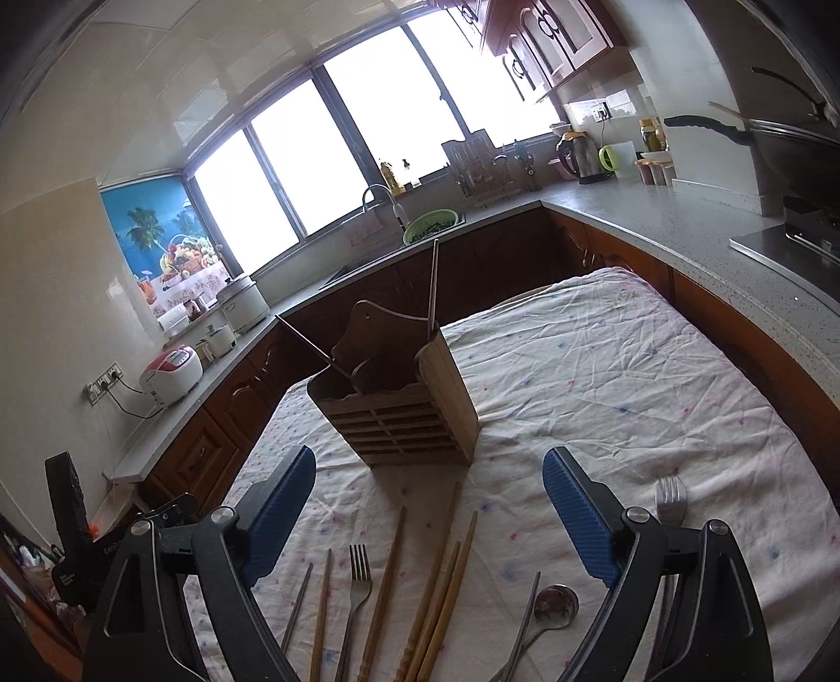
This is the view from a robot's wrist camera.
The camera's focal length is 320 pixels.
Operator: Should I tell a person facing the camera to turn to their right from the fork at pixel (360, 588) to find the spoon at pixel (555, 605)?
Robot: no
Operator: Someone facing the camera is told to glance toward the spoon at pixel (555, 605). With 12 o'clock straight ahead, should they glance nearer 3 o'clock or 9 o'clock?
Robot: 9 o'clock
